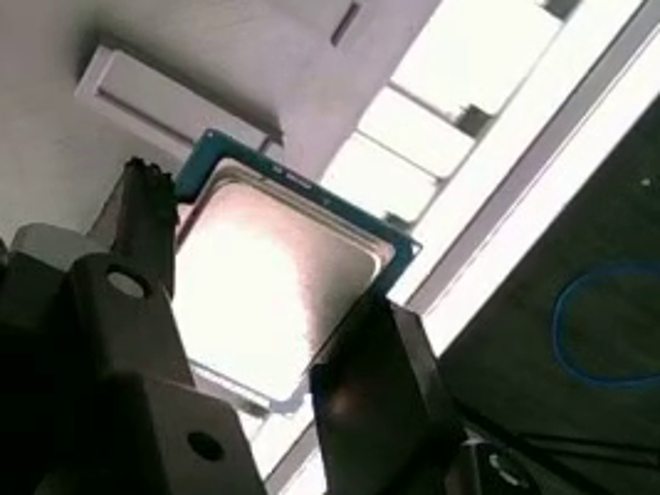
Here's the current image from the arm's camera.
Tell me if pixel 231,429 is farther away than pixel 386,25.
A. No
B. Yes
A
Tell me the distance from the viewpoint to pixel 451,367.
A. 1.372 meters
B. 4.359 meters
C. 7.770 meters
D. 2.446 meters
A
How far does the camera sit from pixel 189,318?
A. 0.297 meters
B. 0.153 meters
B
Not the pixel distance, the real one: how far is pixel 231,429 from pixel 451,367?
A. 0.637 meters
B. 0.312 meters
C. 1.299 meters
C
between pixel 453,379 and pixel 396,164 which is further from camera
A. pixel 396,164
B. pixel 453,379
B
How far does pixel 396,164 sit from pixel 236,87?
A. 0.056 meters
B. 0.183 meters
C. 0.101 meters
A
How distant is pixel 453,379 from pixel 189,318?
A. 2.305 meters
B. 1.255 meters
B
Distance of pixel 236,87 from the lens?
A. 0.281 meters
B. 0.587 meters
A
